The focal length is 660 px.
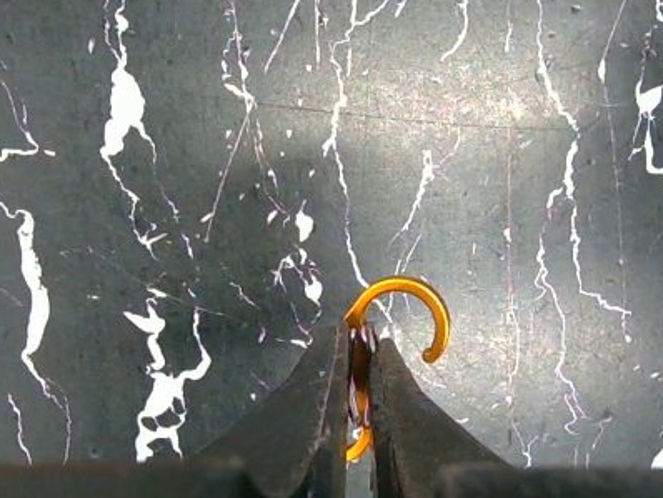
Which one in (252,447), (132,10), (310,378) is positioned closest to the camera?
(252,447)

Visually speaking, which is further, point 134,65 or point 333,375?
point 134,65

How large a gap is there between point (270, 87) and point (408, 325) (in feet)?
0.303

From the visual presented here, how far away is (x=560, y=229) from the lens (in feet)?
0.727

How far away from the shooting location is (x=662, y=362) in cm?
22.9

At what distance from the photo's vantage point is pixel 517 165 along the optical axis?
0.717 ft

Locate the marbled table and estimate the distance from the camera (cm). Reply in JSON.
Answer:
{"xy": [513, 160], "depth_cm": 21.8}

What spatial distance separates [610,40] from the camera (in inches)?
8.39

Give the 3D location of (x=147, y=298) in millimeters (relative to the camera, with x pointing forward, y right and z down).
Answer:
(223, -62, 17)

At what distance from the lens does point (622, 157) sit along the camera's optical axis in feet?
0.717

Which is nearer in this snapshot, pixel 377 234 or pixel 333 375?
pixel 333 375

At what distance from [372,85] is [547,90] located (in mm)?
59

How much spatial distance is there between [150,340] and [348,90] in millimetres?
107

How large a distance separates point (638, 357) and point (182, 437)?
0.165 meters

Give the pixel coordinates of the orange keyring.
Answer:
(403, 305)

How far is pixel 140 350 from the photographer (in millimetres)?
226

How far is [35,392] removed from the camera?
227 millimetres

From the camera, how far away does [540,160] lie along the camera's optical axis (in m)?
0.218

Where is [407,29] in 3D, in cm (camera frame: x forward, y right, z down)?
(21.2, 2.5, -7.1)
